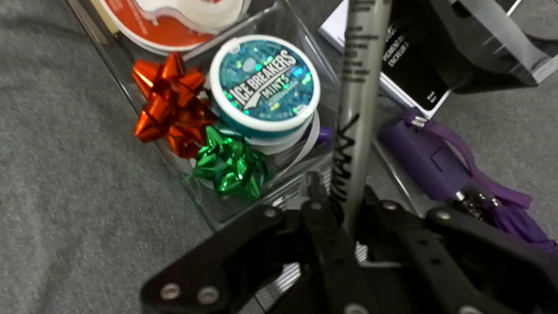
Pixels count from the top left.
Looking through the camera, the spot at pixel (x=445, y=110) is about 11.8 in away.
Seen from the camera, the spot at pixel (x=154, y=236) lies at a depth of 10.2 in.
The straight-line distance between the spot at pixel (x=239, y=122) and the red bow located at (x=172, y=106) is 1.7 in.
